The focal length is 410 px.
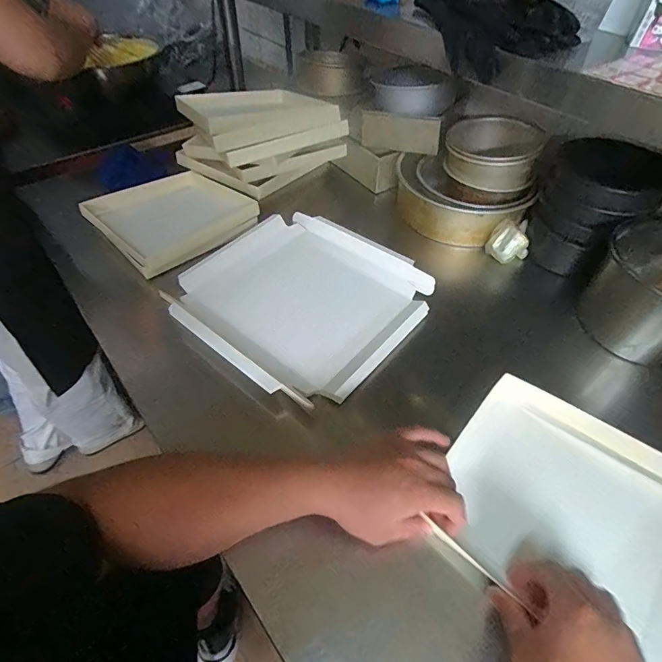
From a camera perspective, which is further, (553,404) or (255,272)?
(255,272)

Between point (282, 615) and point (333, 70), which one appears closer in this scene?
point (282, 615)

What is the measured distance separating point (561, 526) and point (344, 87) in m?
0.936

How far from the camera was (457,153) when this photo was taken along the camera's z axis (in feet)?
2.320

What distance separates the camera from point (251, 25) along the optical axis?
3.911 ft

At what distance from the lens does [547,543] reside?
42.0cm

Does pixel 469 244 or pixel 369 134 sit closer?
pixel 469 244

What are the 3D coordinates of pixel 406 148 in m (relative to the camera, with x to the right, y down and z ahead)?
(0.146, -0.350, 0.778)

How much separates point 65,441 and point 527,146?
134.9cm

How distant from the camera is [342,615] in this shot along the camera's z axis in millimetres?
387

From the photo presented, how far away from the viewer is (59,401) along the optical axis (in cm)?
99.0

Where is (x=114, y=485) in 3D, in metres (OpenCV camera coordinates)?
(-0.210, 0.149, 0.393)

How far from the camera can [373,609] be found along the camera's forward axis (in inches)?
15.19

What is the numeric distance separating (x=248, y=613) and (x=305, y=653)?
713 mm

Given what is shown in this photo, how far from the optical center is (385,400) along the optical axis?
0.693 m

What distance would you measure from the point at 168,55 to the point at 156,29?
0.236 ft

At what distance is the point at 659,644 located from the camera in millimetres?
363

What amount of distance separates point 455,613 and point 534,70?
690 mm

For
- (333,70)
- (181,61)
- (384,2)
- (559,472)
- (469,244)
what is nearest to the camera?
(559,472)

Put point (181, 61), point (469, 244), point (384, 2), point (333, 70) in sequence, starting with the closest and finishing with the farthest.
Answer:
point (384, 2)
point (469, 244)
point (333, 70)
point (181, 61)

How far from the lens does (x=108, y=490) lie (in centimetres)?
39.0

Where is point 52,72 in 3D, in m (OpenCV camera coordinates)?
(-0.529, -0.490, 0.769)

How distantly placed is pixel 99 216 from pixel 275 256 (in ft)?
1.198
